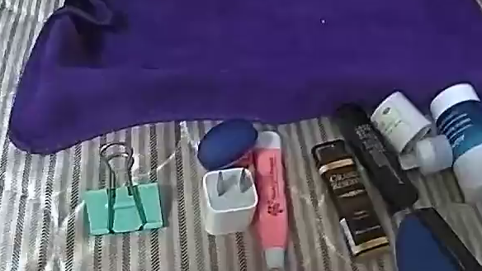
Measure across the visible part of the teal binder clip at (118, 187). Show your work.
True size ≈ 3.9 cm
Opposite edges: (85, 192), (154, 183)
Size in the image = sqrt((154 - 85)^2 + (192 - 183)^2) = 70 px
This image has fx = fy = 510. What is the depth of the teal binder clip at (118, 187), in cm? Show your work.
Depth = focal length * true size / size in the image = 510 * 3.9 / 70 = 28.4 cm
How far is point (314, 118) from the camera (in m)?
0.330
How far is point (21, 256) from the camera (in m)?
0.260
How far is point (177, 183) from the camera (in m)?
0.297
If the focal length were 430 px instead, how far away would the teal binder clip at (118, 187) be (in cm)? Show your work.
Depth = focal length * true size / size in the image = 430 * 3.9 / 70 = 24.0 cm
